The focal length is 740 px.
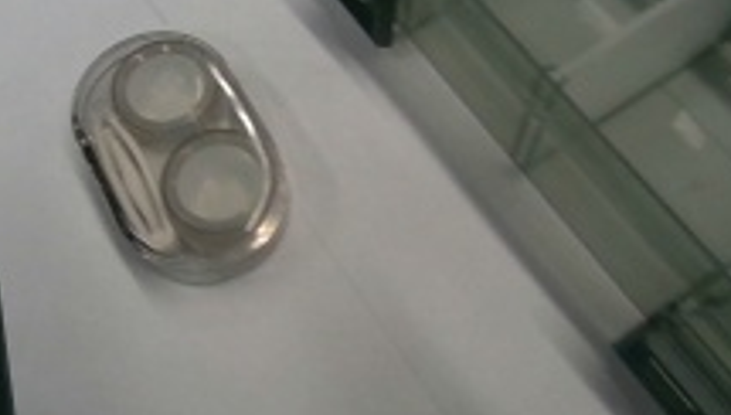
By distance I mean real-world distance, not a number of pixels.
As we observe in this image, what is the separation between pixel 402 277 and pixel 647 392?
0.059 metres

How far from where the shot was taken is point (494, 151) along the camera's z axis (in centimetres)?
18.7

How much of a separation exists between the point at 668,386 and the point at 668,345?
0.042 ft

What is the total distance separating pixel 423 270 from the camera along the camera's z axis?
176mm

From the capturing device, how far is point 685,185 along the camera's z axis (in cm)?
18.1

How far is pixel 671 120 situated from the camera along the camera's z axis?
18.7cm

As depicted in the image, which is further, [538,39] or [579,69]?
[538,39]

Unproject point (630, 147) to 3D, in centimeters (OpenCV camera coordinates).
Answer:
(6.3, -1.4, 18.5)

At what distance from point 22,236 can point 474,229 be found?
0.113 metres

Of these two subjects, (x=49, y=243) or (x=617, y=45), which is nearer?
(x=617, y=45)

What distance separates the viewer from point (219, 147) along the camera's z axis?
17.0 cm

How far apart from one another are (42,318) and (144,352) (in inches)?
1.10

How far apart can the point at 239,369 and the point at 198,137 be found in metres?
0.055

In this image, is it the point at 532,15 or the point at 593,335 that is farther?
the point at 532,15

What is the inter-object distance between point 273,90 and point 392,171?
0.129 feet

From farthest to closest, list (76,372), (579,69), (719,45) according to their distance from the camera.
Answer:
(719,45) → (76,372) → (579,69)

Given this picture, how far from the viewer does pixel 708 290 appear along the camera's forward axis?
134 millimetres

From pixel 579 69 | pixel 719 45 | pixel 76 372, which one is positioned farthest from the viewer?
pixel 719 45

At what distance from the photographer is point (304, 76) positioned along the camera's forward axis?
0.198m

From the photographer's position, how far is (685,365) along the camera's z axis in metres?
0.141

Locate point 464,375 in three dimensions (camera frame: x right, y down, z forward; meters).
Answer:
(0.022, 0.038, 0.166)

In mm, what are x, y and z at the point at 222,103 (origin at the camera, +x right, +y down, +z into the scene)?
(-34, -24, 175)

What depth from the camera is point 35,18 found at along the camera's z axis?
8.16 inches
